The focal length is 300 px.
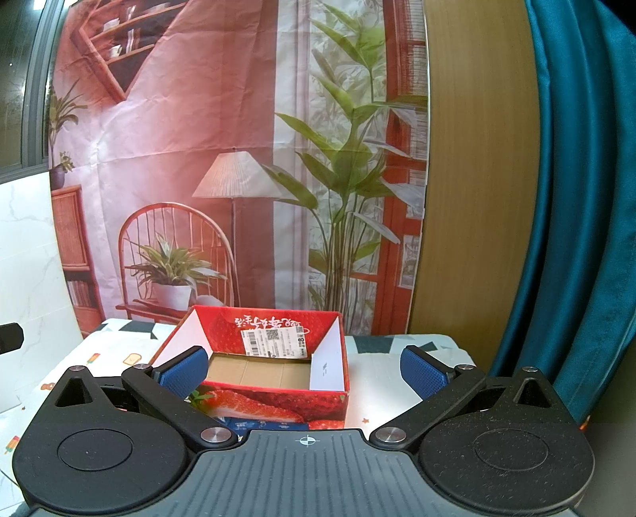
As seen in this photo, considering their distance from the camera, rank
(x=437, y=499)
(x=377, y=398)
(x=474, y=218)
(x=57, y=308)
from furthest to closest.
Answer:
(x=57, y=308), (x=474, y=218), (x=377, y=398), (x=437, y=499)

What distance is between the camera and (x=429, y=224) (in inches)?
28.37

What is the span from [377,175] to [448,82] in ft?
1.049

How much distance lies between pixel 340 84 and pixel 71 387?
0.769 meters

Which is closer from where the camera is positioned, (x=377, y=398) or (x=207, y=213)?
(x=377, y=398)

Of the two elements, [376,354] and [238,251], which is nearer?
[376,354]

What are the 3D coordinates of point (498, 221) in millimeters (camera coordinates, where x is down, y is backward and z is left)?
(-136, -593, -460)

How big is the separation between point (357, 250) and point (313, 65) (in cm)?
50.1

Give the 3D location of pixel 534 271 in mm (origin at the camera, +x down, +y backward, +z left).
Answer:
(-14, -524, -517)

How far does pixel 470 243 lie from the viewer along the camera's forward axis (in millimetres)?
659

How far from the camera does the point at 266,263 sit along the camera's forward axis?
81.5cm

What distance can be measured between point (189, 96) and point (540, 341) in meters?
0.971

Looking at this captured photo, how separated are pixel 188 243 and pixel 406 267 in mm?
615

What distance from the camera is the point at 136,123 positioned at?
674mm

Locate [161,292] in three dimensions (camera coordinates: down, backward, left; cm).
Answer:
(4.6, -87.3, 45.7)

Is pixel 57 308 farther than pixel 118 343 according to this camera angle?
Yes

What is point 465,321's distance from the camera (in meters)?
0.719

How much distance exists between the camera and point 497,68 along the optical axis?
45.9 centimetres

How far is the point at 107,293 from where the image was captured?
889mm

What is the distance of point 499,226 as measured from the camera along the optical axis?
1.948ft

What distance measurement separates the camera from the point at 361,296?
81.8 cm

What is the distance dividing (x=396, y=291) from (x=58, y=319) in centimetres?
139.7

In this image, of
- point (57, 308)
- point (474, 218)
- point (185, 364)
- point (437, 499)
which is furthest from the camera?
point (57, 308)
